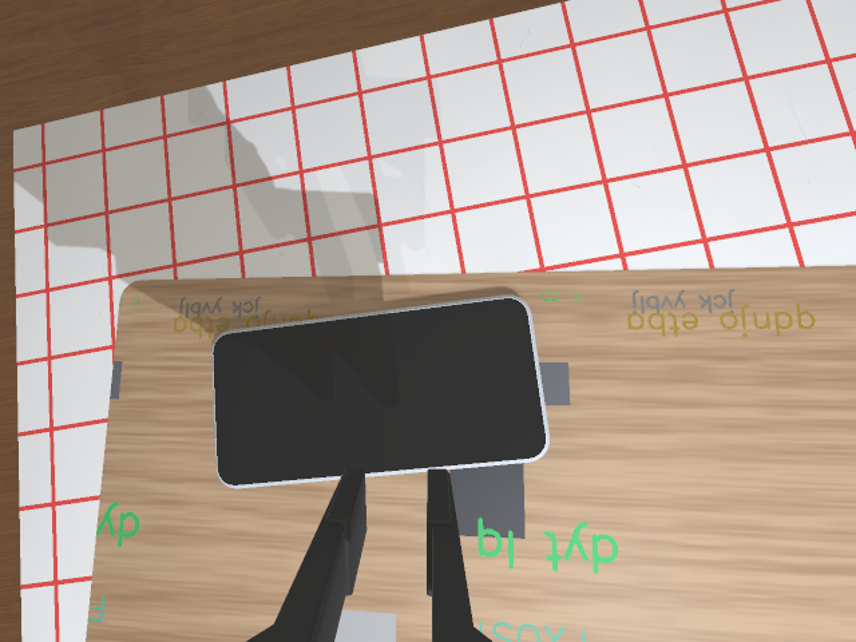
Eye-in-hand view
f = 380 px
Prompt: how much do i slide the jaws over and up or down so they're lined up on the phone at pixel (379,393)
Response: left: 1.3 centimetres / up: 1.1 centimetres

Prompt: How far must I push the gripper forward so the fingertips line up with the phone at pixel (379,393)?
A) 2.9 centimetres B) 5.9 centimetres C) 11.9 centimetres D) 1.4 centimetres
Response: B) 5.9 centimetres

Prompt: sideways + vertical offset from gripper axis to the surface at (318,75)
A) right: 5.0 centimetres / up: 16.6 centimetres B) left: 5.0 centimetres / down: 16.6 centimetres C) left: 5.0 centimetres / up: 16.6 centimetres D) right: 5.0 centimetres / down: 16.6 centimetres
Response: C) left: 5.0 centimetres / up: 16.6 centimetres

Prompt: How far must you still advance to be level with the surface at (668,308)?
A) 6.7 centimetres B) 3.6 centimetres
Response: A) 6.7 centimetres

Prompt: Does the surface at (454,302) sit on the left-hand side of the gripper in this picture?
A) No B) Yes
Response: A) No

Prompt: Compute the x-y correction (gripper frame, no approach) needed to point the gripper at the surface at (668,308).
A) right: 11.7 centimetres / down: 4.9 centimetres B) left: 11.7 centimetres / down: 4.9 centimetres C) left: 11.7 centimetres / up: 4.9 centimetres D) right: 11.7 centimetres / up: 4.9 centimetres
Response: D) right: 11.7 centimetres / up: 4.9 centimetres

